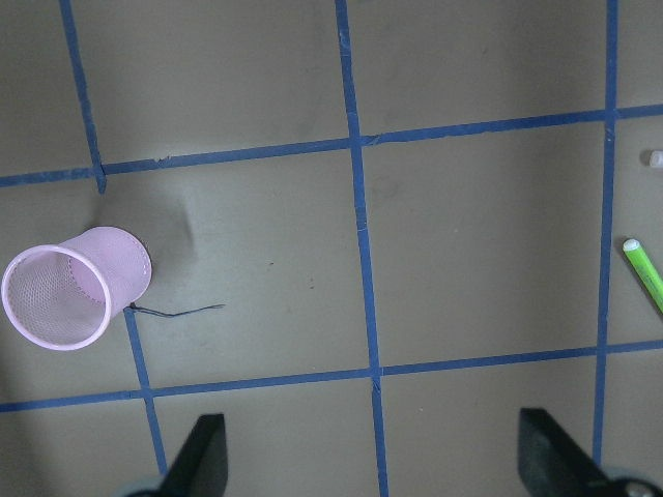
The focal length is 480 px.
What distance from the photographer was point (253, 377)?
1.689ft

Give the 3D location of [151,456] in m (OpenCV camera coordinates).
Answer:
(-0.204, 0.233, 0.539)

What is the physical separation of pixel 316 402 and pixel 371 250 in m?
0.179

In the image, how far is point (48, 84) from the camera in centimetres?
44.2

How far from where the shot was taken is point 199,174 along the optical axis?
462 mm

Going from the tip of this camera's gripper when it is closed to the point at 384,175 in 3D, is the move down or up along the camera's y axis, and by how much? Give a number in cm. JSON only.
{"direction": "up", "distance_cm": 12.8}

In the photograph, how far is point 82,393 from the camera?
52.1 centimetres

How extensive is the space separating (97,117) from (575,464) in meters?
0.469

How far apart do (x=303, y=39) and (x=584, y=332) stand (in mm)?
404

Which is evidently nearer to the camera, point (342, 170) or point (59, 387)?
point (342, 170)

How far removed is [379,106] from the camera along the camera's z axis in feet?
1.462

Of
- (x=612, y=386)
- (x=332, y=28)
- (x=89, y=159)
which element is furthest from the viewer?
(x=612, y=386)

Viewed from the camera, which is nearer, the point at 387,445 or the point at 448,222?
the point at 448,222

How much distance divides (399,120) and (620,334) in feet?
1.051

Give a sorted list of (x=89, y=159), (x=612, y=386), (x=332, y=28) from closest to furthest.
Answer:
(x=332, y=28) → (x=89, y=159) → (x=612, y=386)

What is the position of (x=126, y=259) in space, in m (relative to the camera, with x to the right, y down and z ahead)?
(-0.190, 0.010, 0.444)

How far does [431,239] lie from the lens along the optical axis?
0.477 m

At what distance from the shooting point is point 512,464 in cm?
54.0

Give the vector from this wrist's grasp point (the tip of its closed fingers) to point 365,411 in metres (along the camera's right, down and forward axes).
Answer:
(0.023, 0.120, 0.364)

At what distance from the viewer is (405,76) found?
0.439 meters

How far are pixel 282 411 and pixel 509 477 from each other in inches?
10.55

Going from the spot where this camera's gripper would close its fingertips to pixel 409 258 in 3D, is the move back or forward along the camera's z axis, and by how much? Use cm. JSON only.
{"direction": "forward", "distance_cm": 32.1}

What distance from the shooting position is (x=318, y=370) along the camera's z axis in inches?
20.17

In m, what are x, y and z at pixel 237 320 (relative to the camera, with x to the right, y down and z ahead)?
(-0.099, 0.075, 0.499)

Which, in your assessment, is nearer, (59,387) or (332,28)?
(332,28)

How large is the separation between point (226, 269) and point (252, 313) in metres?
0.053

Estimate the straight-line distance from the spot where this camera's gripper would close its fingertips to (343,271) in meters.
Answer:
0.327
